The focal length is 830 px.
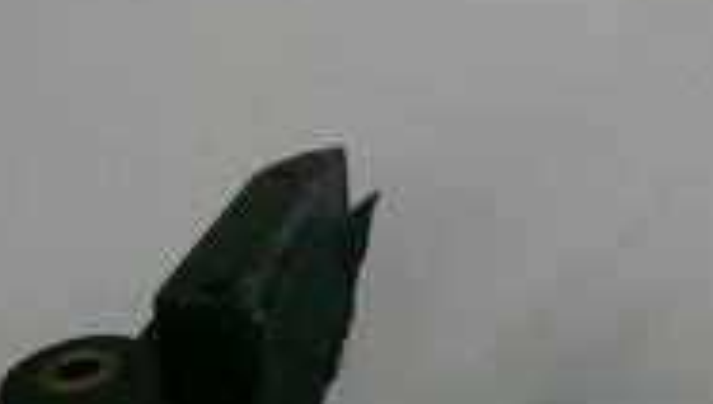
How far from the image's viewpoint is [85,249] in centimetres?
20.1

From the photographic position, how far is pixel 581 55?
22.6 cm

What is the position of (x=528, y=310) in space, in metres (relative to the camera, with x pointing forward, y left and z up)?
(0.186, -0.039, -0.025)

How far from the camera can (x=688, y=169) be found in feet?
0.668

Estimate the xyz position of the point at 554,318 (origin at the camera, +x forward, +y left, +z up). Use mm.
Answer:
(185, -45, -26)

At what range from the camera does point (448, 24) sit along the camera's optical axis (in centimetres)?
23.4

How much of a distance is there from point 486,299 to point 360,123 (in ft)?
0.191

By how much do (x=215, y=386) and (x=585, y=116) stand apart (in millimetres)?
162

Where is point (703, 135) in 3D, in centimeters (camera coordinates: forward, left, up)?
(20.9, -9.3, 1.8)

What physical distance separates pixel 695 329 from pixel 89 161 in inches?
5.89

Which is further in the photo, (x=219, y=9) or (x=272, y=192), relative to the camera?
(x=219, y=9)

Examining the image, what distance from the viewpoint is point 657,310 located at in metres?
0.184

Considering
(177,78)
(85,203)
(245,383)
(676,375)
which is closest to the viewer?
(245,383)

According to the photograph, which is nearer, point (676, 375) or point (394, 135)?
point (676, 375)

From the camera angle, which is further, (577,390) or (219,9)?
(219,9)

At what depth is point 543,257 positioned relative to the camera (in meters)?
0.193

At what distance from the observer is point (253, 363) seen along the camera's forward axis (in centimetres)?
7.5

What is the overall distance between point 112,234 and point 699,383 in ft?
0.449

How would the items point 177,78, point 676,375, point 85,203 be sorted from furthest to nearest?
point 177,78
point 85,203
point 676,375

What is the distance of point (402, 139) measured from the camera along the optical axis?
214 millimetres

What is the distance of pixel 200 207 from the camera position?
20.6 cm

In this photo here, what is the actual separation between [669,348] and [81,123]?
0.153 metres
